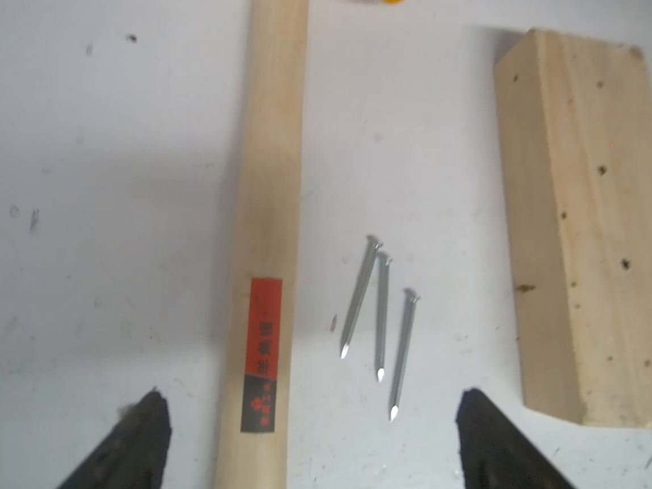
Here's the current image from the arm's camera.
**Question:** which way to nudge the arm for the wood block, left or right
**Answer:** Right.

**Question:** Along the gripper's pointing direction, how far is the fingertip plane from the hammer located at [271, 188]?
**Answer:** 114mm.

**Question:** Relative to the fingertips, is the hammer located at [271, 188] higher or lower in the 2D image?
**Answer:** Higher.

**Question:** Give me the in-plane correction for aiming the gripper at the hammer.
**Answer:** Left: 20mm and up: 0mm.

